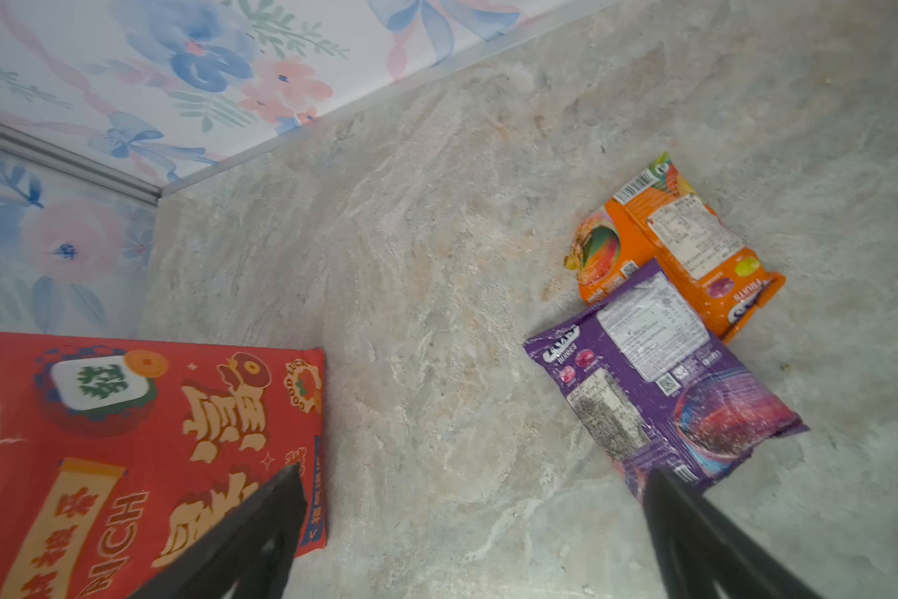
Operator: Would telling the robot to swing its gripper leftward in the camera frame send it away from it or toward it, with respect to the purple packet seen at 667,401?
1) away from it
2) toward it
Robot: 1)
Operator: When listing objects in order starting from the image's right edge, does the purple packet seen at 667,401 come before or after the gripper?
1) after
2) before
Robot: 2)
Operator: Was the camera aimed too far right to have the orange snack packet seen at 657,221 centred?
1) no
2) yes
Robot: 1)
